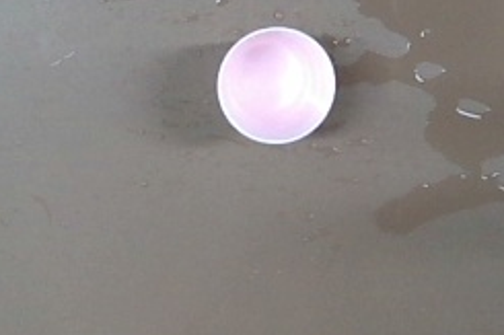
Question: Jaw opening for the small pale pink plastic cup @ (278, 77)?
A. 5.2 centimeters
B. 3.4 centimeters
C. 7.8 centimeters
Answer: C

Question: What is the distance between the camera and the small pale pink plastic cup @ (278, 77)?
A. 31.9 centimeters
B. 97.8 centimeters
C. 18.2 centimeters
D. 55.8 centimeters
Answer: D

